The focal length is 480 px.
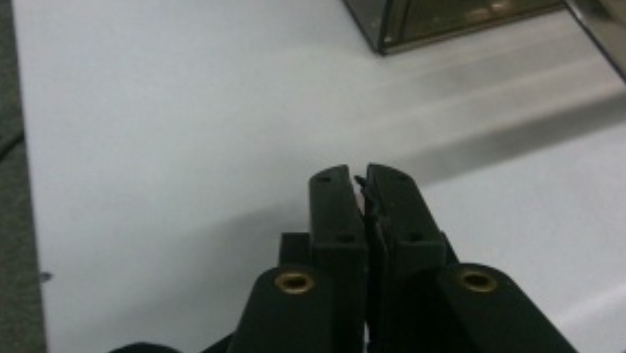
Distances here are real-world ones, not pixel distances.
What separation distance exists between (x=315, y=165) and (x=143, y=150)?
5.4 cm

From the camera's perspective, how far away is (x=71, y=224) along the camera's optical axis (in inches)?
5.38

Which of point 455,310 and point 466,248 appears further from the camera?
point 466,248

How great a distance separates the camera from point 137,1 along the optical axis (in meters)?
0.18

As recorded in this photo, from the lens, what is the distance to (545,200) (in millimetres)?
145

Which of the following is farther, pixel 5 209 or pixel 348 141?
pixel 5 209

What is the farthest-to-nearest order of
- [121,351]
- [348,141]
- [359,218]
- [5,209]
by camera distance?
[5,209] → [348,141] → [359,218] → [121,351]

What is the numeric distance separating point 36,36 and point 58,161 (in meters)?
0.06

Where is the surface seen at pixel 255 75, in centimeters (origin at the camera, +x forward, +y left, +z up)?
(16.5, 2.0, 3.5)

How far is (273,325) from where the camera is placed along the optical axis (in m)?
0.06

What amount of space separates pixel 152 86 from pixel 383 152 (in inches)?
3.16

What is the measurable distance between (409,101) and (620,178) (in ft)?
0.23

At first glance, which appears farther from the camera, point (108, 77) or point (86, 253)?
point (108, 77)

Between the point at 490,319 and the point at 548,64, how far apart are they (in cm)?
13.7

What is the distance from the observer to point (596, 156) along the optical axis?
0.15 m

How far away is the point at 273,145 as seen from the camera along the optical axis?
151 millimetres

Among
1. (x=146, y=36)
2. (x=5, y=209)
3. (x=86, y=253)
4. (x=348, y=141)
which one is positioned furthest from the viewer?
(x=5, y=209)

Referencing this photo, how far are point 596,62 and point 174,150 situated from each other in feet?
0.50

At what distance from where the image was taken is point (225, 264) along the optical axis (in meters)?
0.13

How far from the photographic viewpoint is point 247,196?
5.60 inches

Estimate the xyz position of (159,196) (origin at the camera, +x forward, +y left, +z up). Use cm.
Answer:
(14.2, 4.6, -0.6)

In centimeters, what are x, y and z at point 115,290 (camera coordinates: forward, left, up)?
(12.8, 5.4, -3.1)

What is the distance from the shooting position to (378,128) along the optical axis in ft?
0.51
